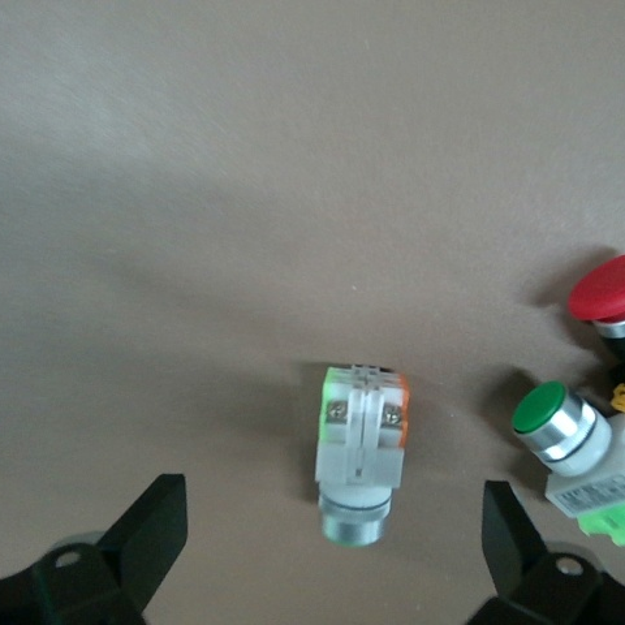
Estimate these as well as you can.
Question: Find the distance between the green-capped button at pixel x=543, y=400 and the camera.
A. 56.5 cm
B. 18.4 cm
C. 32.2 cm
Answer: B.

